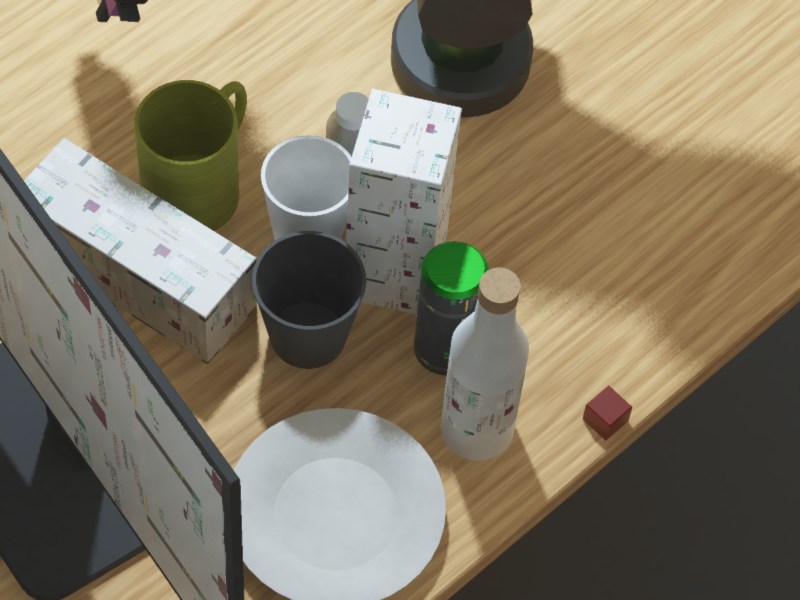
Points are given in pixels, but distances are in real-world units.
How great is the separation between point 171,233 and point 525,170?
33.1cm

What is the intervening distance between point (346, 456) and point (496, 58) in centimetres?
39.7

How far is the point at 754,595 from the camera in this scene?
8.840 ft

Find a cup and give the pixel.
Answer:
(308,296)

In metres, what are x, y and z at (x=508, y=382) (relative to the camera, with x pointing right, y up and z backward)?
(0.083, -0.063, -1.817)

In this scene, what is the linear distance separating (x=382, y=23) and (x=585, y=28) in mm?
183

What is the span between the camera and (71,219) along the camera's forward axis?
193.1cm

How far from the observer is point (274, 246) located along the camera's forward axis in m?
1.915

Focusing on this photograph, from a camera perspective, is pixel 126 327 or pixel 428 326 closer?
pixel 126 327

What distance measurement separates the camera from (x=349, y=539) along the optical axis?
188.3cm

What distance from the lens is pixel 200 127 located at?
2.019 meters

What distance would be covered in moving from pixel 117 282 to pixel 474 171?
33.4 cm

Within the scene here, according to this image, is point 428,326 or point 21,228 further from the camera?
point 428,326

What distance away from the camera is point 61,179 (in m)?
1.949

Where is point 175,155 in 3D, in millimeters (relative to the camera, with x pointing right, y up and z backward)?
(-194, 125, -2053)

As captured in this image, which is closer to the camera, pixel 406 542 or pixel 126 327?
pixel 126 327

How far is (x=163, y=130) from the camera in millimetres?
2012

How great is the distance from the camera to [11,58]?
2104 millimetres
